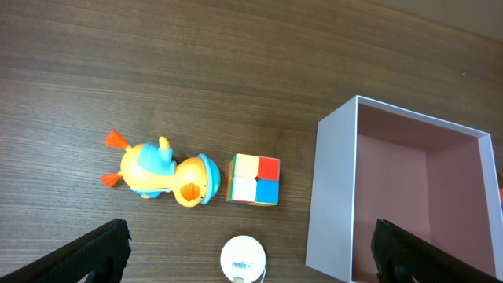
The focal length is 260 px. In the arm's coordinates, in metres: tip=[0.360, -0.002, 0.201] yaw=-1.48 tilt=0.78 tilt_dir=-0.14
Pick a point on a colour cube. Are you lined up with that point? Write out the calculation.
Colour cube: at (254, 170)
Spot straight below the gripper: (209, 224)
Gap right in the picture ≈ 0.040 m
Gap up in the picture ≈ 0.057 m
Picture right, in the arm's axes = (cos(yaw), sin(yaw)) = (cos(-1.48), sin(-1.48)) = (0.091, -0.996)
Picture up, in the arm's axes = (-sin(yaw), cos(yaw)) = (0.996, 0.091)
Move = gap right · picture right + gap up · picture up = 0.040 · (0.091, -0.996) + 0.057 · (0.996, 0.091) = (0.060, -0.035) m
Target = tip + move = (0.360, -0.002) + (0.060, -0.035) = (0.420, -0.037) m
Distance to move = √(0.060² + (-0.035)²) = 0.069 m
Lined up (within 0.02 m)? 0.069 ≥ 0.02, so no
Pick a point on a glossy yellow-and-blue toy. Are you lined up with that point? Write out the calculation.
Glossy yellow-and-blue toy: at (152, 175)
Spot straight below the gripper: (209, 224)
Gap right in the picture ≈ -0.062 m
Gap up in the picture ≈ 0.046 m
Picture right, in the arm's axes = (cos(yaw), sin(yaw)) = (cos(-1.48), sin(-1.48)) = (0.091, -0.996)
Picture up, in the arm's axes = (-sin(yaw), cos(yaw)) = (0.996, 0.091)
Move = gap right · picture right + gap up · picture up = -0.062 · (0.091, -0.996) + 0.046 · (0.996, 0.091) = (0.040, 0.066) m
Target = tip + move = (0.360, -0.002) + (0.040, 0.066) = (0.400, 0.064) m
Distance to move = √(0.040² + 0.066²) = 0.077 m
Lined up (within 0.02 m)? 0.077 ≥ 0.02, so no
